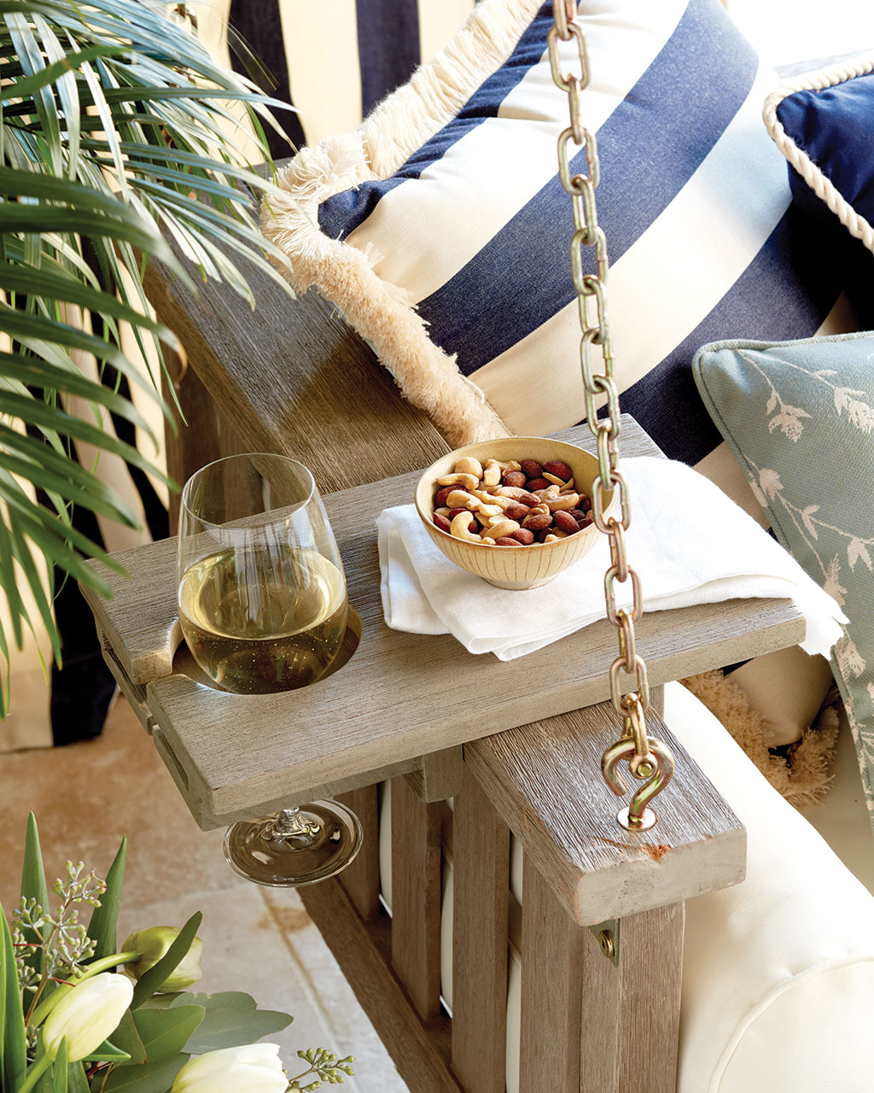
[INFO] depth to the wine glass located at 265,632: 96cm
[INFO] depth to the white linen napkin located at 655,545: 104cm
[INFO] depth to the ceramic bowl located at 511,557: 97cm
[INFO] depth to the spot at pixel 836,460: 119cm
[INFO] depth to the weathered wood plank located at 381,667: 99cm
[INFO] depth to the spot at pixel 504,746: 97cm
